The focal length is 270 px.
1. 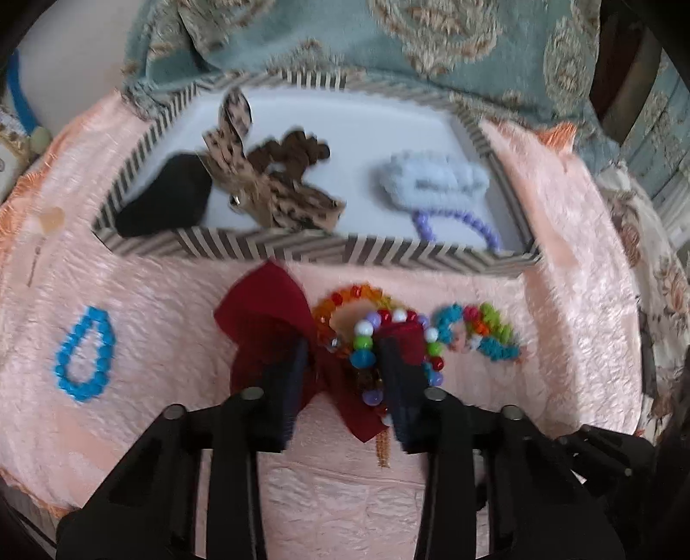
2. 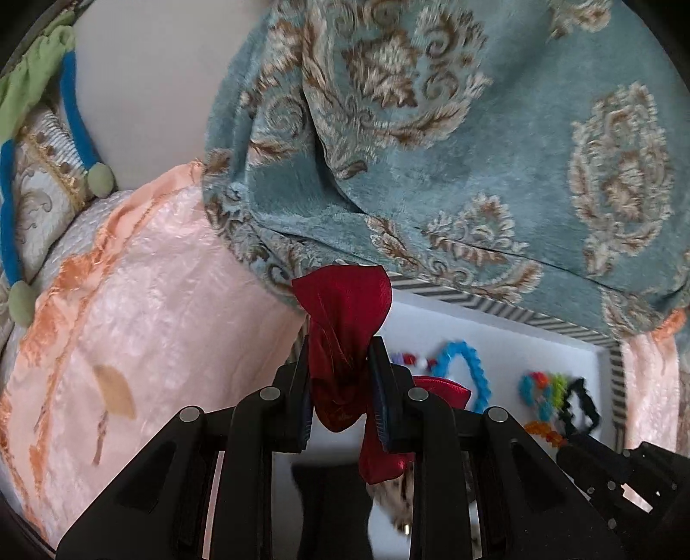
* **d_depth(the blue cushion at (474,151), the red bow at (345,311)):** 9 centimetres
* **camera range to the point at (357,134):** 21 centimetres
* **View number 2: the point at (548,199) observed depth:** 19 centimetres
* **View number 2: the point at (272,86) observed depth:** 17 centimetres
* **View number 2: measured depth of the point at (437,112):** 18 centimetres
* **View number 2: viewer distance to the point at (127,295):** 20 centimetres
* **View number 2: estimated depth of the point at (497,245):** 23 centimetres
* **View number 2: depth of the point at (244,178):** 23 centimetres
